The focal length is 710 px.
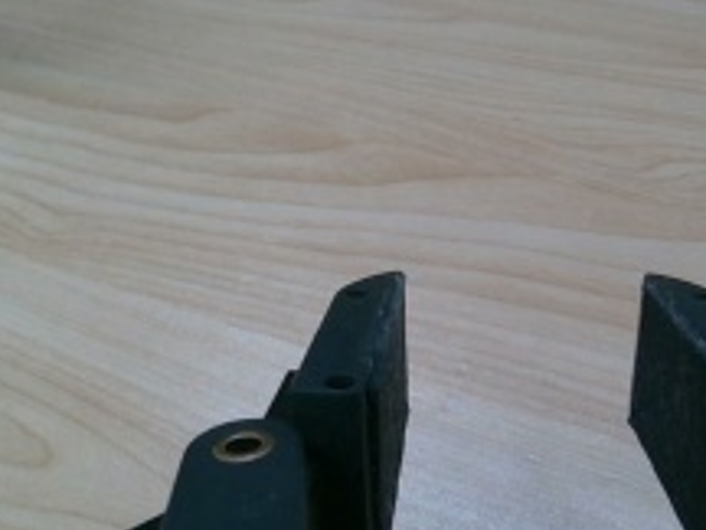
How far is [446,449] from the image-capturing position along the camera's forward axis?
157 millimetres

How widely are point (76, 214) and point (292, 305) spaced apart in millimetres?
81

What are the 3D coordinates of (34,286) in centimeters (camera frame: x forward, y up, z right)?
(21.0, -0.6, -8.6)

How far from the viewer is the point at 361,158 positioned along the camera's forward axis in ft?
0.790

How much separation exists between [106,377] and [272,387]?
41mm

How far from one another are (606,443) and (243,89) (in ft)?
0.625

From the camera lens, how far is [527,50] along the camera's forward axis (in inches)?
11.28

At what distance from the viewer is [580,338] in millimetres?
176

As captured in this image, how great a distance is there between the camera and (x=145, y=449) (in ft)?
0.548

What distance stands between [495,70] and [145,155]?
132 mm

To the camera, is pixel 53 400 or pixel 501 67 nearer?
pixel 53 400

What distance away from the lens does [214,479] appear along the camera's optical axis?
67mm

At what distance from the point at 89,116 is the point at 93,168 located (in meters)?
0.034

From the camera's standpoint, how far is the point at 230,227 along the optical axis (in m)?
0.221

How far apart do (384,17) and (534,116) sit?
0.321ft

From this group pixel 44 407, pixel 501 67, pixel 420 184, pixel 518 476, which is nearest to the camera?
pixel 518 476

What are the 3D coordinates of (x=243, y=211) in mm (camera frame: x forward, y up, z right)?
(226, 16, -32)

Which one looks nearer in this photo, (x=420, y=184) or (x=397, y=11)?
(x=420, y=184)

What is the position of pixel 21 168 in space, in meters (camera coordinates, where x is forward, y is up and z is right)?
(0.252, 0.031, -0.106)

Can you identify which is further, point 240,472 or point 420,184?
point 420,184

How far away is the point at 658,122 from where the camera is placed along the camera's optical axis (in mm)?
243

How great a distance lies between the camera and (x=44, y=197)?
239 mm

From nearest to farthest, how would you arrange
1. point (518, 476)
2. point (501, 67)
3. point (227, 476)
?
point (227, 476), point (518, 476), point (501, 67)
